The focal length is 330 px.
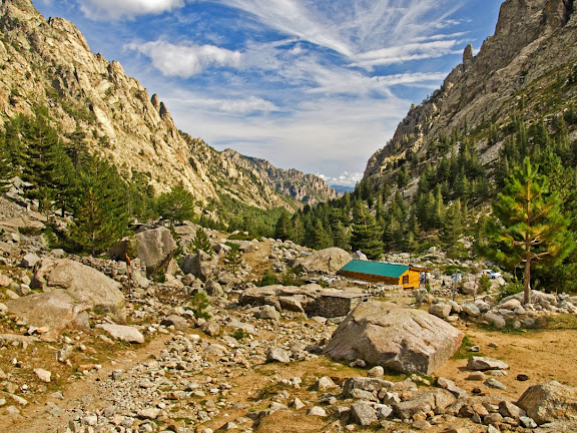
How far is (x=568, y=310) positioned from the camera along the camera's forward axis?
1547 centimetres

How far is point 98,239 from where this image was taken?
93.9 feet

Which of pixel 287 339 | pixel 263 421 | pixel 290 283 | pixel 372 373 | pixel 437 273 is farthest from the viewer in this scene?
pixel 437 273

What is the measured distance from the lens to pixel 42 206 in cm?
4119

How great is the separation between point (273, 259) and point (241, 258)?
16.7 ft

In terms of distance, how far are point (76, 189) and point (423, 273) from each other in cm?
4242

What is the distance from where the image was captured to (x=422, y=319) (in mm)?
12319

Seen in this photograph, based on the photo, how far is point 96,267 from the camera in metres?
23.9

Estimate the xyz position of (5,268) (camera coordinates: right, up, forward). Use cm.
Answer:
(-1386, -254, 1654)

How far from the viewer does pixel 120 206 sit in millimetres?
44668

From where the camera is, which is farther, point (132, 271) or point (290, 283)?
point (290, 283)

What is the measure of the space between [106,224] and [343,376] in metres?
25.5

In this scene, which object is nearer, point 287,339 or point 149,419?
point 149,419

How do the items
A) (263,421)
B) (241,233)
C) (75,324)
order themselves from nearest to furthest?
(263,421) < (75,324) < (241,233)

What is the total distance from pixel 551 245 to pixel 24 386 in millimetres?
24096

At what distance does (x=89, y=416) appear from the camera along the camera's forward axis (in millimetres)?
7716

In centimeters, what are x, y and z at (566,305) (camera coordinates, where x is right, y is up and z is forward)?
(1395, -446, 1602)

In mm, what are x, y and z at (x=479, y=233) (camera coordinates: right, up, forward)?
(37349, -3269, 62975)

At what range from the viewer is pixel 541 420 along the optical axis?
6217 millimetres

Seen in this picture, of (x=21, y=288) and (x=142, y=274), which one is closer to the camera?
(x=21, y=288)

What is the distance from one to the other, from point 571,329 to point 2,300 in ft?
74.7

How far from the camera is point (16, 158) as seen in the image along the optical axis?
5188 cm

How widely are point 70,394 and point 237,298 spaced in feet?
65.9
